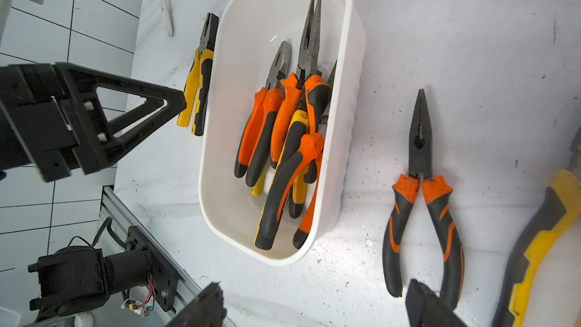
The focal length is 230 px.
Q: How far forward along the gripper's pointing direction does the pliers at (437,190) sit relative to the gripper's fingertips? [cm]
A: 8.5 cm
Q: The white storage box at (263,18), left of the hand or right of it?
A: left
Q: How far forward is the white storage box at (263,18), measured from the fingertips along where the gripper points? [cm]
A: 23.7 cm
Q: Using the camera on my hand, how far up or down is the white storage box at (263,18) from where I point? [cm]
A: up: 11.2 cm
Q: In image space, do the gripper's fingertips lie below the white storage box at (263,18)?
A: yes
